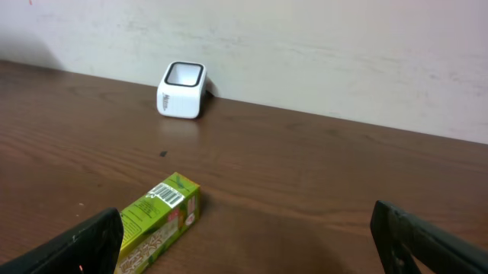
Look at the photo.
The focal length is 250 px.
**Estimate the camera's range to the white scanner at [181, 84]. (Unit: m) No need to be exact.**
0.49 metres

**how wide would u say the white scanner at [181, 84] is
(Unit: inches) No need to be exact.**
4 inches

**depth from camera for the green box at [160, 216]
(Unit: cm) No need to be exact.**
22 centimetres

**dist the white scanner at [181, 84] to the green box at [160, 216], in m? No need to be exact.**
0.32 metres

